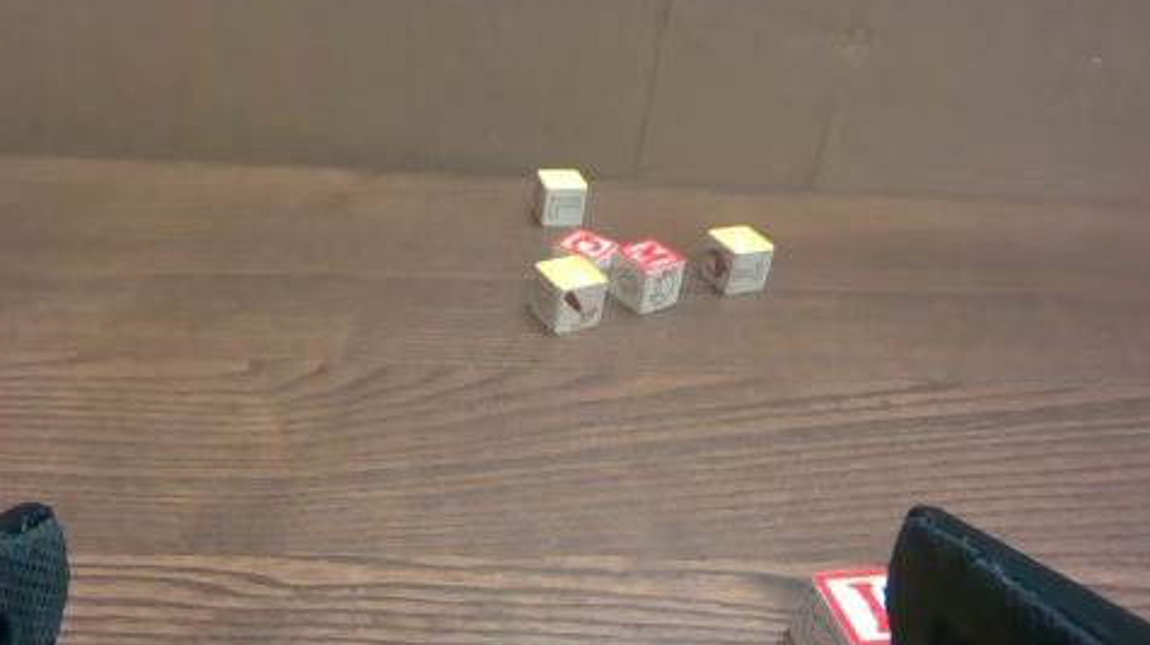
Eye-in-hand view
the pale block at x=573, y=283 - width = 4 cm
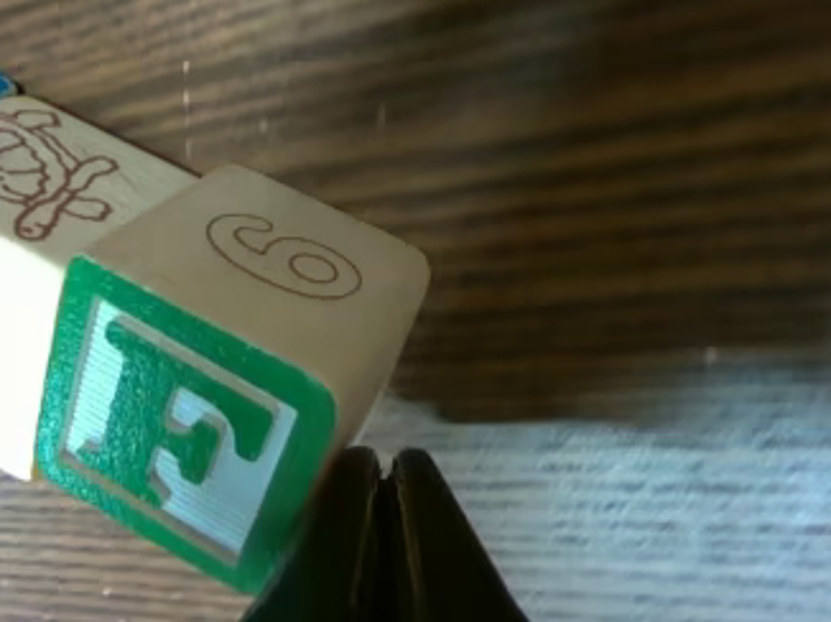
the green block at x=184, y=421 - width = 3 cm
